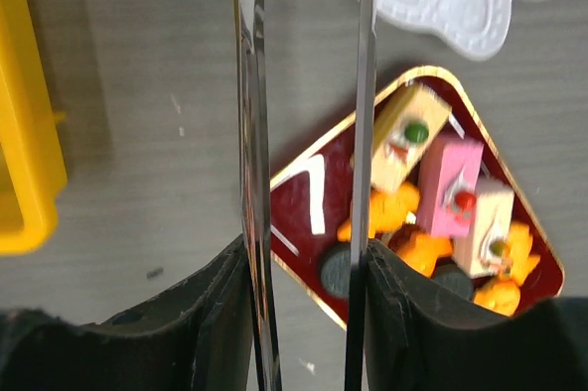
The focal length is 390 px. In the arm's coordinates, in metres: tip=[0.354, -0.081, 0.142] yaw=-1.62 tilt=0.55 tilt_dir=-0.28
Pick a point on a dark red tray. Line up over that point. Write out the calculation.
Dark red tray: pixel (314, 186)
Going straight down, the gripper lands at: (287, 167)
Gap right in the image: about 0.020 m
Gap up in the image: about -0.019 m
Image right, in the arm's axes = (cos(yaw), sin(yaw)) = (cos(-1.62), sin(-1.62)) = (-0.049, -0.999)
Image up, in the arm's axes = (-sin(yaw), cos(yaw)) = (0.999, -0.049)
Move = gap right * image right + gap up * image up = 0.020 * (-0.049, -0.999) + (-0.019) * (0.999, -0.049) = (-0.020, -0.019) m
Goal = tip + move = (0.354, -0.081) + (-0.020, -0.019) = (0.334, -0.100) m
Distance to move = sqrt((-0.020)^2 + (-0.019)^2) = 0.028 m
Lined up before moving (within 0.02 m)? 0.028 >= 0.02, so no
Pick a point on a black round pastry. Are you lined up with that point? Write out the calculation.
Black round pastry: pixel (449, 277)
Going straight down, the gripper lands at: (287, 167)
Gap right in the image: about 0.125 m
Gap up in the image: about -0.094 m
Image right, in the arm's axes = (cos(yaw), sin(yaw)) = (cos(-1.62), sin(-1.62)) = (-0.049, -0.999)
Image up, in the arm's axes = (-sin(yaw), cos(yaw)) = (0.999, -0.049)
Move = gap right * image right + gap up * image up = 0.125 * (-0.049, -0.999) + (-0.094) * (0.999, -0.049) = (-0.100, -0.120) m
Goal = tip + move = (0.354, -0.081) + (-0.100, -0.120) = (0.254, -0.201) m
Distance to move = sqrt((-0.100)^2 + (-0.120)^2) = 0.156 m
Lined up (within 0.02 m)? 0.156 >= 0.02, so no
